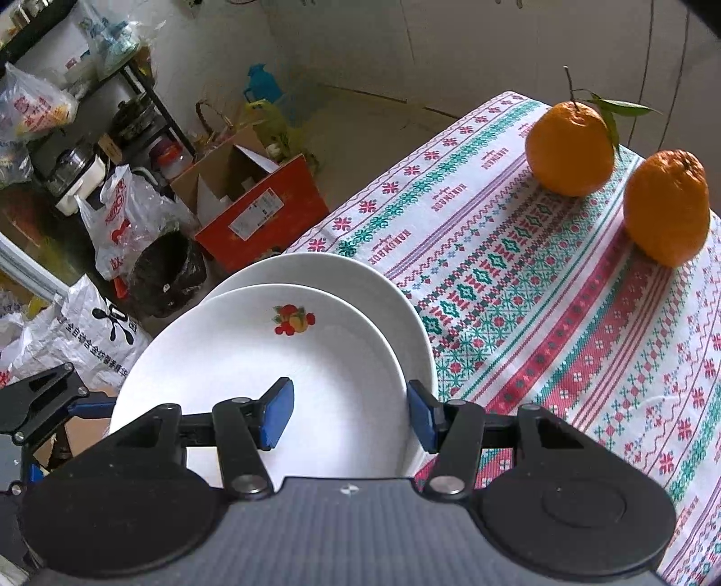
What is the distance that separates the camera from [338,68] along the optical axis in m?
1.186

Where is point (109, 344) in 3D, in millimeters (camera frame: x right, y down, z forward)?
(-568, 83, 649)

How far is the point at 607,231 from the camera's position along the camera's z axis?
205mm

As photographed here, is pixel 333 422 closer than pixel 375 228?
Yes

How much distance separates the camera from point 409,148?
3.644 feet

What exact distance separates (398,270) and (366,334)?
9.4cm

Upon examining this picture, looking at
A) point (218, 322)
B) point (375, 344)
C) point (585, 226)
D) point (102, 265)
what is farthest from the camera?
point (102, 265)

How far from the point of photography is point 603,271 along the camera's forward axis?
0.194 m

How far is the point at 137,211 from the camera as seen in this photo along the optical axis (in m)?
0.905

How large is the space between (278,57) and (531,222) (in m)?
1.639

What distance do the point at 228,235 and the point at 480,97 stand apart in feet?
2.816

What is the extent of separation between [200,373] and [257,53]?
5.426 ft

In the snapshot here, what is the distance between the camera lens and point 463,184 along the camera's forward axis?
26.2cm

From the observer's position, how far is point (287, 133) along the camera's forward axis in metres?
1.034

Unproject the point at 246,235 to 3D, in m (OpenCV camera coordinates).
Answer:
(-0.237, -0.171, 0.742)

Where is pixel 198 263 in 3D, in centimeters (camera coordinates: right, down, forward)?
(-37.5, -11.4, 77.4)

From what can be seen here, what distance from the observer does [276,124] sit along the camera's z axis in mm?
1005

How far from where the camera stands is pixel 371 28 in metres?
0.870

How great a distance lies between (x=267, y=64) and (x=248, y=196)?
3.693 feet

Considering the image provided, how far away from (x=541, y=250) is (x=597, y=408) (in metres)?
0.119

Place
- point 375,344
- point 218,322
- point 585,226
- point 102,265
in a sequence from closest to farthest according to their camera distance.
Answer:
point 375,344 → point 218,322 → point 585,226 → point 102,265

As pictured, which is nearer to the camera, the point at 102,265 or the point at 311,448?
the point at 311,448
